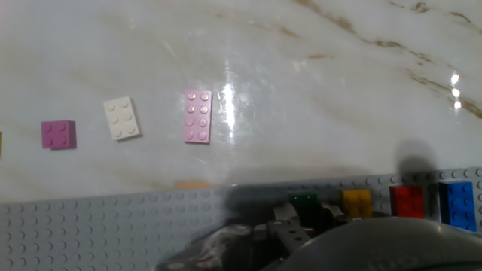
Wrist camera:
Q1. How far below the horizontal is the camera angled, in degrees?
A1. Approx. 86 deg.

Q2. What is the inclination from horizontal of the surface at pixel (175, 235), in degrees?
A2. Approx. 1 deg.

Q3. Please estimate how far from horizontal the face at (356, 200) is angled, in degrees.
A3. Approx. 2 deg.

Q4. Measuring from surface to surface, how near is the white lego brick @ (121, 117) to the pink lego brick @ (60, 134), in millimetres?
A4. Approx. 20 mm.

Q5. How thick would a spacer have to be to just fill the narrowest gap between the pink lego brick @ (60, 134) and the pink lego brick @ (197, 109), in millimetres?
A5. Approx. 65 mm.

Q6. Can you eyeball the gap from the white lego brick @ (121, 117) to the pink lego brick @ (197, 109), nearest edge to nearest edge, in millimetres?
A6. Approx. 26 mm.

